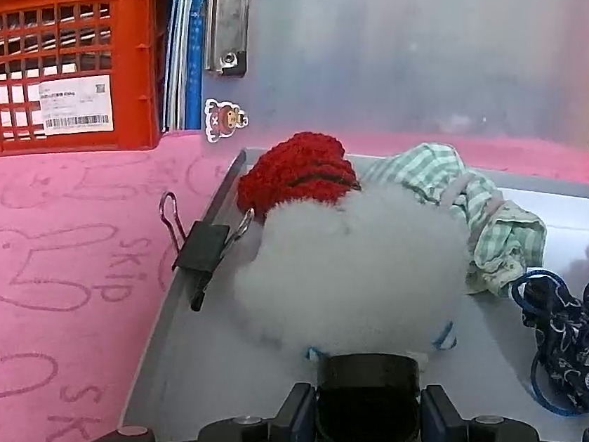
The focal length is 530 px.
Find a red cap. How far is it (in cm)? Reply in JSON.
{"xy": [298, 171], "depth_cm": 24.0}
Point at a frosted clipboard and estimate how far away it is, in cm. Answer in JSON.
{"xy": [409, 3], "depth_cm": 35.9}
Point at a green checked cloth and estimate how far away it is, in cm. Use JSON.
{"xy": [464, 194], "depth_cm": 23.9}
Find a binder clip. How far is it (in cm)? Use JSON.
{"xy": [202, 249], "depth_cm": 19.5}
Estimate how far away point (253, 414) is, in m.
0.168
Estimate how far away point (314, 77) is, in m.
0.364
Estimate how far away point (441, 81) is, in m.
0.391
